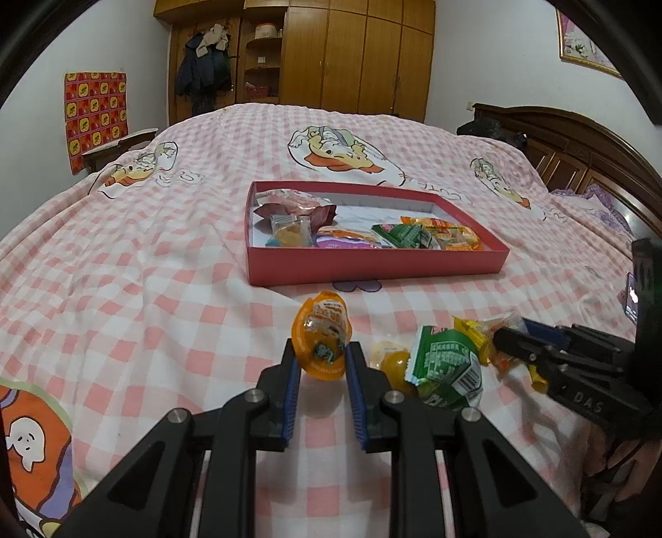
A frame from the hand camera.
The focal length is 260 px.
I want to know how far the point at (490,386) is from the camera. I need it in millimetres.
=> 137 mm from the camera.
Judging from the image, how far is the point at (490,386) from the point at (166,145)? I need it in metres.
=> About 0.828 m.
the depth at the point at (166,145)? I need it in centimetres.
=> The camera is 54.7 cm from the point at (166,145).
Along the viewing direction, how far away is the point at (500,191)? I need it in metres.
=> Maybe 0.610 m.
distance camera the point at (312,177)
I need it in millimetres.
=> That's 418 mm.
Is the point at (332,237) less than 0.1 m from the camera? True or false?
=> false
